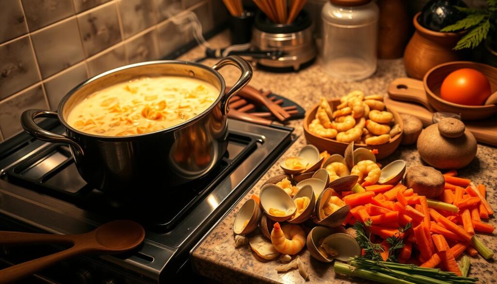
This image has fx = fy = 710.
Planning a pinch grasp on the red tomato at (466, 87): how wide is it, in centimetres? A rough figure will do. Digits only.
9
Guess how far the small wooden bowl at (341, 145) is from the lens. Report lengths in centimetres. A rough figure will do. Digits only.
117
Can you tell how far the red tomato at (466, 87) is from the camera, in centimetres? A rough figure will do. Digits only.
123
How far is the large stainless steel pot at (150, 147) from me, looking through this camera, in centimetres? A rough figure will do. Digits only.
101
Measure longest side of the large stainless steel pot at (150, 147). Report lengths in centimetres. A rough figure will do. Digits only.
33
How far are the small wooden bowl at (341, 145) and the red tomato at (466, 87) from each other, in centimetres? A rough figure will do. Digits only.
25
